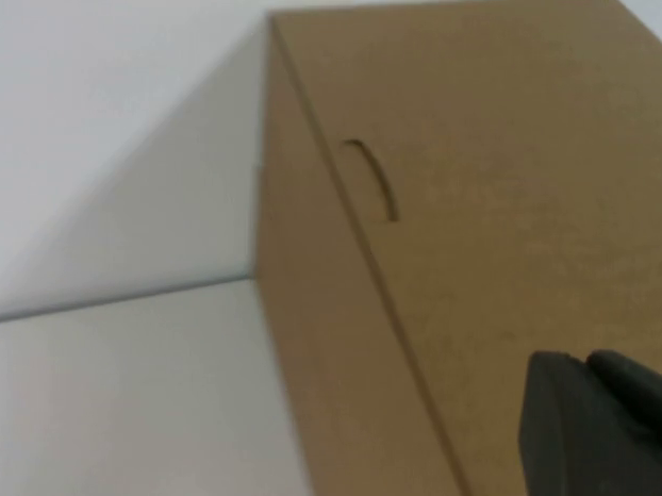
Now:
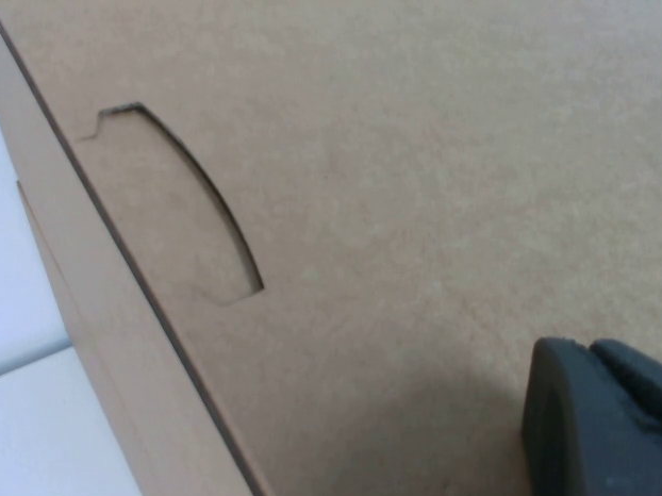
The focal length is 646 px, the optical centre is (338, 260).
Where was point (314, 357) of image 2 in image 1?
[433, 275]
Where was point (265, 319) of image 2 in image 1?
[417, 259]
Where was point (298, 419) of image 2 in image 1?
[424, 293]
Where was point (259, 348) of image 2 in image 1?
[413, 268]
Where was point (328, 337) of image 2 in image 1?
[440, 270]
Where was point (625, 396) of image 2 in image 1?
on the gripper
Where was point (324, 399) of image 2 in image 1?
[434, 289]
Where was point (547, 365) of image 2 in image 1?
on the gripper
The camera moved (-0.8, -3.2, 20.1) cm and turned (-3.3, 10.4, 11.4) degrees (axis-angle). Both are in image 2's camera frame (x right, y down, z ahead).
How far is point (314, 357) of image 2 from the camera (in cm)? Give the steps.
In image 1: (433, 275)
Lens distortion: small
With the camera's turn undone = (433, 275) rotated by (3.3, -10.4, -11.4) degrees = (313, 231)
Shift in y = 231 - 357 = -126 px
Pixels from centre = 231 - 260 = -29 px
Depth = (focal length * move down - pixels from centre * move ahead) / shift = (646 * (-3.2) - (-29) * 20.1) / (-126) = (-2067.2 - (-582.9)) / (-126) = -1484.3 / (-126) = 11.8 cm
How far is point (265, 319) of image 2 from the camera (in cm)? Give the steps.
In image 1: (417, 259)
Lens distortion: small
With the camera's turn undone = (417, 259) rotated by (3.3, -10.4, -11.4) degrees = (295, 218)
Shift in y = 218 - 319 = -101 px
Pixels from centre = 218 - 260 = -42 px
Depth = (focal length * move down - pixels from centre * move ahead) / shift = (646 * (-3.2) - (-42) * 20.1) / (-101) = (-2067.2 - (-844.2)) / (-101) = -1223 / (-101) = 12.1 cm
